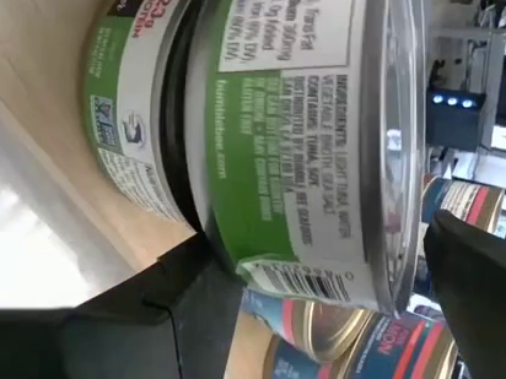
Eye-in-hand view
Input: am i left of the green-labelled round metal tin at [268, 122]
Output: No
